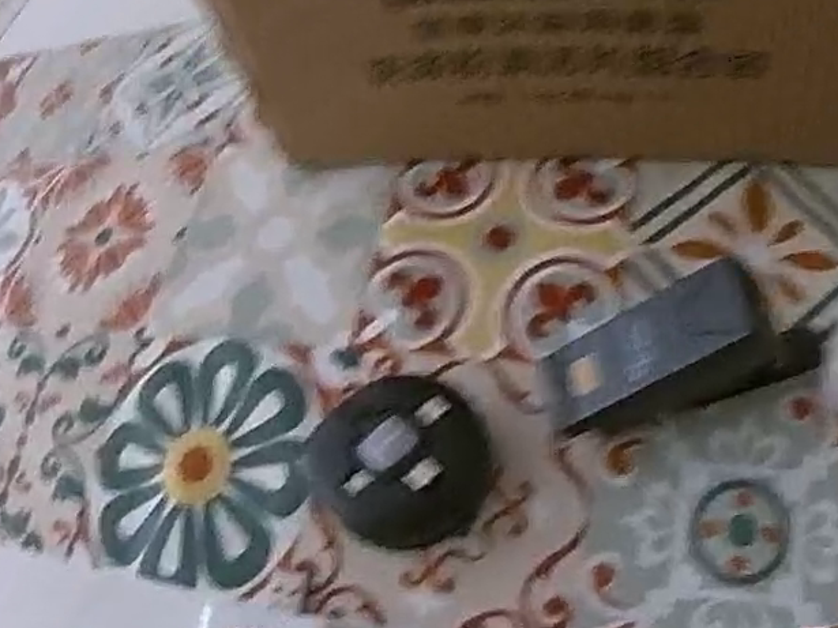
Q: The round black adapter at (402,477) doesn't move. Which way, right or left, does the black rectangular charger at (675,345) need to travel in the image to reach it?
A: left
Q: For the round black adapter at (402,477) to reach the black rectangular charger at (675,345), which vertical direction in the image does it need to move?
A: up
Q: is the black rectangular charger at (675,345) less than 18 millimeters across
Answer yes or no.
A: No
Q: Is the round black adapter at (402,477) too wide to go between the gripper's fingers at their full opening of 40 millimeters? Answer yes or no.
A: Yes
